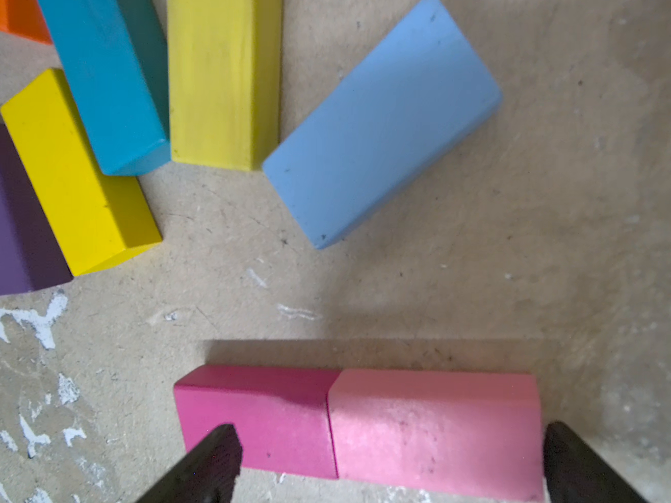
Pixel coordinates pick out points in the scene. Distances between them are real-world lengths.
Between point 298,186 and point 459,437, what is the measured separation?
78 mm

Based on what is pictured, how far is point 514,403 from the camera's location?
0.084 m

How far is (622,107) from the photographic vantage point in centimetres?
7.5

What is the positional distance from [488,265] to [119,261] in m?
0.134

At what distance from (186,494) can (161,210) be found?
0.092 metres

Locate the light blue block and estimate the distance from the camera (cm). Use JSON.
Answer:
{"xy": [381, 124], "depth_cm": 8.7}

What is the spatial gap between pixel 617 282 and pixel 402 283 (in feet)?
0.193

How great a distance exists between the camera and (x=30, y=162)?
0.139 metres

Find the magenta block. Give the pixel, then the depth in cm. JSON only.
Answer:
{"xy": [259, 420], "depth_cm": 11.8}

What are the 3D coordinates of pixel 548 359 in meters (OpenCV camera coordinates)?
(0.062, 0.029, 0.092)

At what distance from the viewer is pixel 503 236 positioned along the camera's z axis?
0.300 feet

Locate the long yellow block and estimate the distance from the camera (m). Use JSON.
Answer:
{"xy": [224, 48], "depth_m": 0.101}

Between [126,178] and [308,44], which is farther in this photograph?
[126,178]

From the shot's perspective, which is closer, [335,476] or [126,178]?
[335,476]

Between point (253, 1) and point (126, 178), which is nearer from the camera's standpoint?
point (253, 1)

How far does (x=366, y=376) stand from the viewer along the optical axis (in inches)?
4.21

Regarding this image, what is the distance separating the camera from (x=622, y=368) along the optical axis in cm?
8.4

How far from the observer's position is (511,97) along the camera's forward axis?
8.5cm

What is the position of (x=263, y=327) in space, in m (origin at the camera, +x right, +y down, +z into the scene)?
(-0.025, 0.026, 0.130)

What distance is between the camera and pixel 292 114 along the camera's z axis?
112 millimetres

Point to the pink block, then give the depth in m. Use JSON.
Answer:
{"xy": [434, 435], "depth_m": 0.093}
